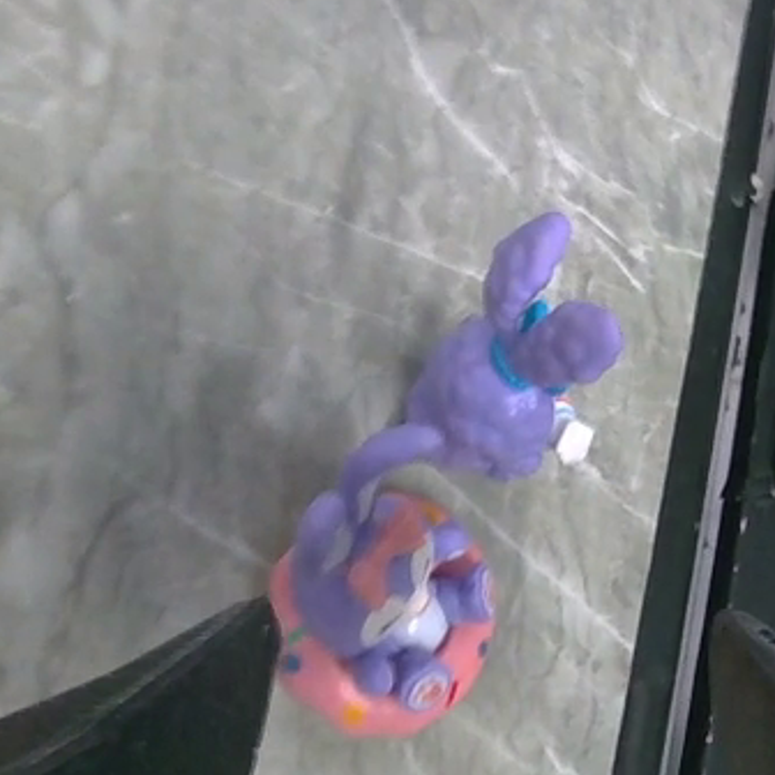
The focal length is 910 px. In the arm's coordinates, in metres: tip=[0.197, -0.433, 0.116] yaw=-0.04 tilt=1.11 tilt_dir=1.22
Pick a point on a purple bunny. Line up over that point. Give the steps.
Purple bunny: pixel (372, 598)
Spot straight below the gripper: (364, 631)
Error right in the image ≈ 0.000 m
Error up in the image ≈ 0.007 m
Image right, in the arm's axes = (cos(yaw), sin(yaw)) = (cos(-0.04), sin(-0.04)) = (0.999, -0.040)
Image up, in the arm's axes = (-sin(yaw), cos(yaw)) = (0.040, 0.999)
Move = error right × image right + error up × image up = 0.000 × (0.999, -0.040) + 0.007 × (0.040, 0.999) = (0.000, 0.007) m
Goal = tip + move = (0.197, -0.433) + (0.000, 0.007) = (0.197, -0.426) m
Length of the move = √(0.000² + 0.007²) = 0.007 m
Lined up before the move (within 0.02 m)? 0.007 < 0.02, so yes
